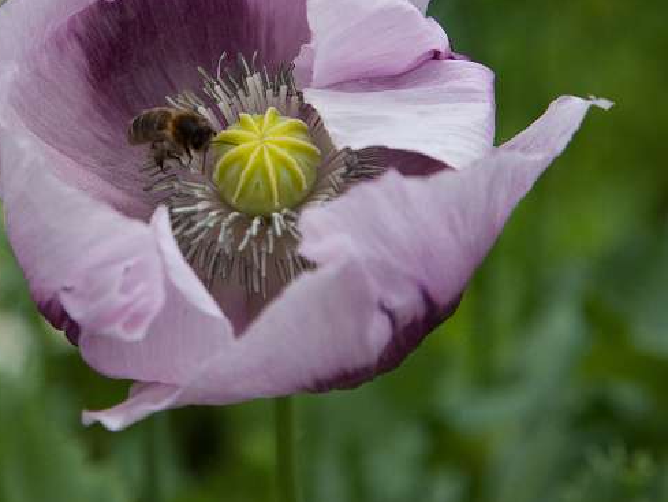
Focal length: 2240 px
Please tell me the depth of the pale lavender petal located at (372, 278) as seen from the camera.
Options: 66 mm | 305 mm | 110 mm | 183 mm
305 mm
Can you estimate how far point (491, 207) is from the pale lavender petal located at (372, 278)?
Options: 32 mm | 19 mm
19 mm
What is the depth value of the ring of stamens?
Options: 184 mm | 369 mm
369 mm
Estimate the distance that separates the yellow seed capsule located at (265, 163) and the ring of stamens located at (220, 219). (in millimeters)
19 mm
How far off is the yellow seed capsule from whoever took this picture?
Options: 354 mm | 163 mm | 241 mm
354 mm
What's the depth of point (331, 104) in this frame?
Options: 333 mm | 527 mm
333 mm
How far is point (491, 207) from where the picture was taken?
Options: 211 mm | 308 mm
308 mm
